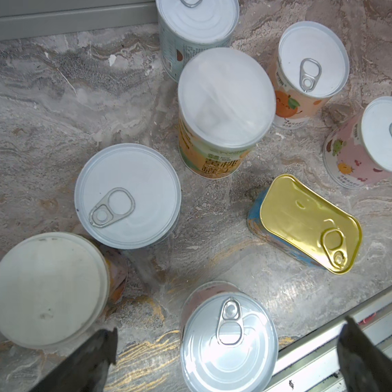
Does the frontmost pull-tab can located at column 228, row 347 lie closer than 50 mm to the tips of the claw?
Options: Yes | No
No
